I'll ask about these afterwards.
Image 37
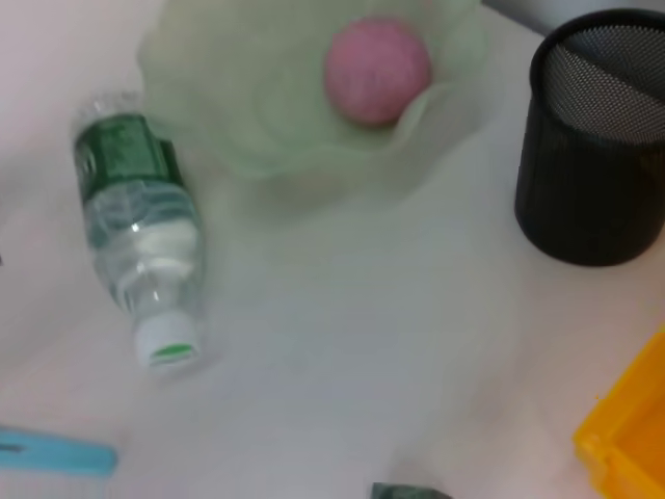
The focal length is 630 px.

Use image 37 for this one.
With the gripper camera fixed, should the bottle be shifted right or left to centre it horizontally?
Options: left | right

right

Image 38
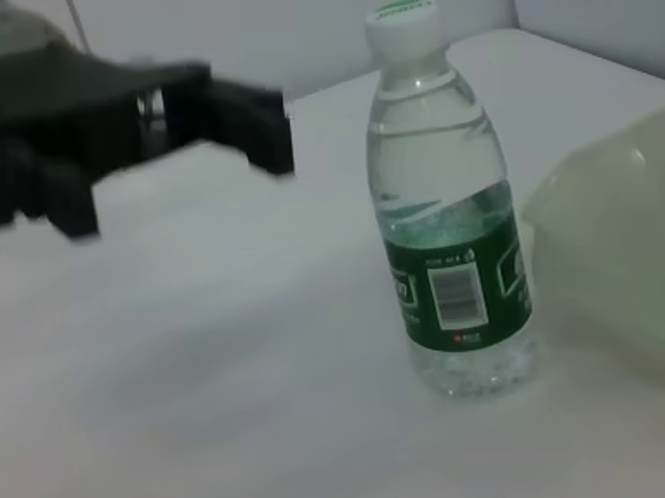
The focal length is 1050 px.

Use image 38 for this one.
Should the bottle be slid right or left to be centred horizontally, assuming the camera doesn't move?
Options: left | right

left

